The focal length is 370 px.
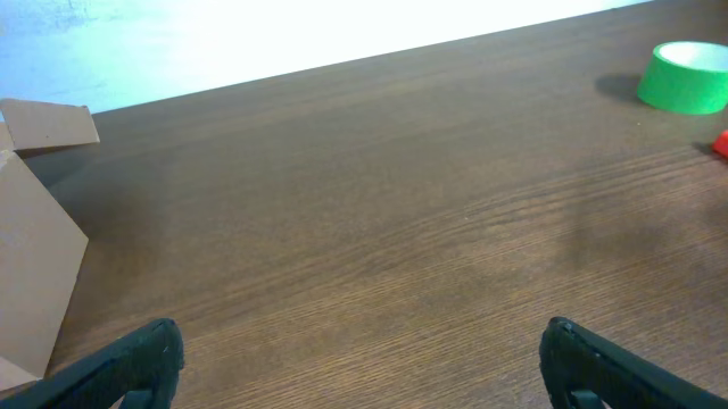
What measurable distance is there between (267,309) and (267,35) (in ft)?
1.437

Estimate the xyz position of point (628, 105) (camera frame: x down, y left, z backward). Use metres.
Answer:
(-0.124, -0.323, -0.448)

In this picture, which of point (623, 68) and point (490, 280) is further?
point (623, 68)

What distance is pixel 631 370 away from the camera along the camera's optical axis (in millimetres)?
65

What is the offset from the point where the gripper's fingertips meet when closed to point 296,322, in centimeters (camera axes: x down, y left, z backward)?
(5.0, 4.8, -16.9)

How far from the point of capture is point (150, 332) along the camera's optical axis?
83mm

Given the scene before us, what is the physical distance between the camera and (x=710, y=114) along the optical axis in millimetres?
419

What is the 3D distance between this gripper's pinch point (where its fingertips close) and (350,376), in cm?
15.7

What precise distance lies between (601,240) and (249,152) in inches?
14.27

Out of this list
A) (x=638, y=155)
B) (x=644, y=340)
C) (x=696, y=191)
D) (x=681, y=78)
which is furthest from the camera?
(x=681, y=78)

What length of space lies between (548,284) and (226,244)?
0.264 meters

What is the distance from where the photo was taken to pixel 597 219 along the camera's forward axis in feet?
1.034

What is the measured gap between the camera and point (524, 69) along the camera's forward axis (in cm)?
53.7

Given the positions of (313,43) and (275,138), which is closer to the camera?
(275,138)

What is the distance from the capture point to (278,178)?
0.388m

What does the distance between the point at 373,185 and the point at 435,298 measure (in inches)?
5.47

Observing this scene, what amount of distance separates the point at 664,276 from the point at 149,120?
59.3 centimetres

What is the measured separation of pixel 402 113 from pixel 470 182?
15.5 cm

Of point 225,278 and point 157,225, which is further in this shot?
point 157,225

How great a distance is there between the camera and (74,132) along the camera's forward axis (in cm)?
35.0

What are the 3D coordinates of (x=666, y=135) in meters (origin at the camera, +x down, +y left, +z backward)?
(-0.076, -0.326, -0.395)

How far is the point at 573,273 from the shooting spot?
0.911 feet

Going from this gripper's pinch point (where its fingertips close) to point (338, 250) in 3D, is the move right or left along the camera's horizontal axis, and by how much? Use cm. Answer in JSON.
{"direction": "left", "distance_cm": 2.2}

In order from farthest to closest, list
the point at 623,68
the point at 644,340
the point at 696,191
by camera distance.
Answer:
the point at 623,68 → the point at 696,191 → the point at 644,340

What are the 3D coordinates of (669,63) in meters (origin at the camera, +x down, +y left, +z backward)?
(-0.161, -0.343, -0.412)

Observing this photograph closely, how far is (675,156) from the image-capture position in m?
0.370

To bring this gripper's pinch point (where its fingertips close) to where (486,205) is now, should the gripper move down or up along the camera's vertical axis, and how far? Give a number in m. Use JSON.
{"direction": "up", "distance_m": 0.034}
